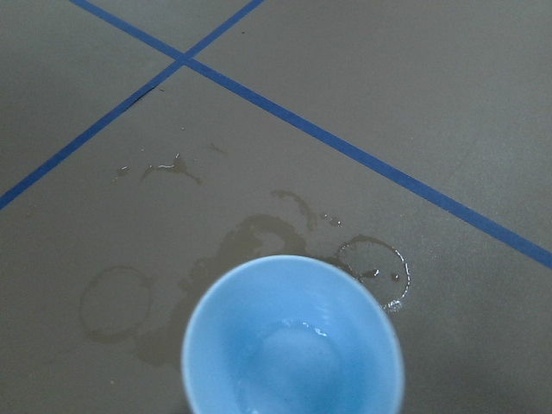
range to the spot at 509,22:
14 in.
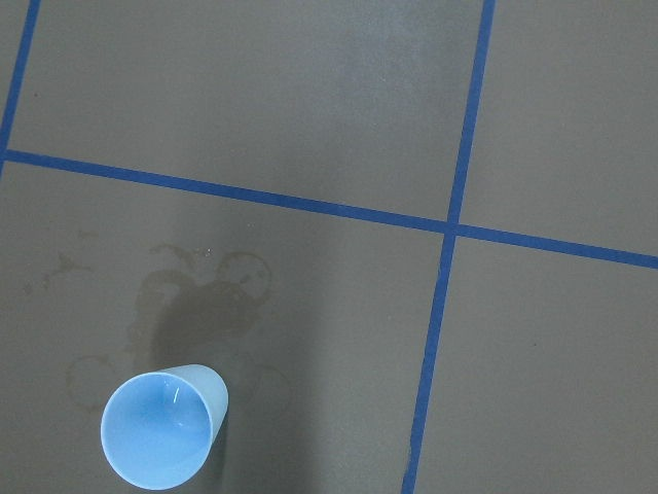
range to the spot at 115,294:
16 in.
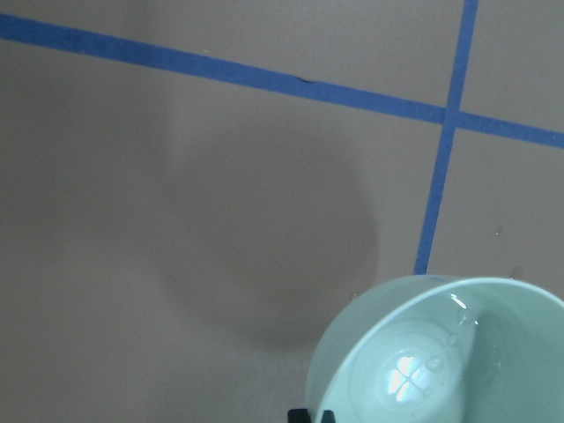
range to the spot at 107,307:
8 in.
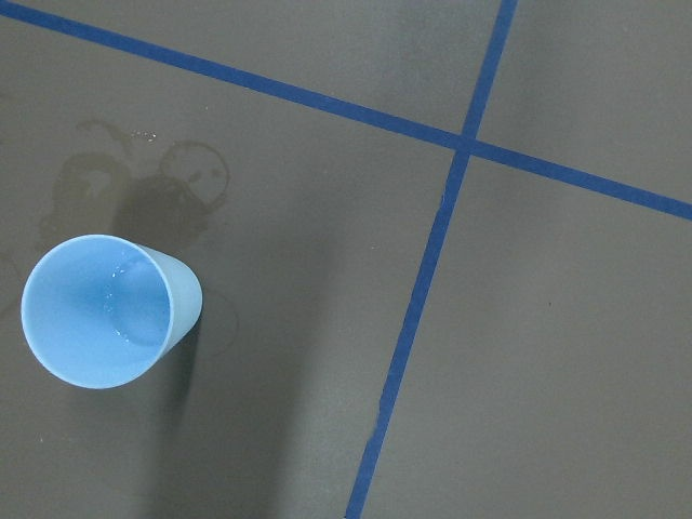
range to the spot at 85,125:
13 in.
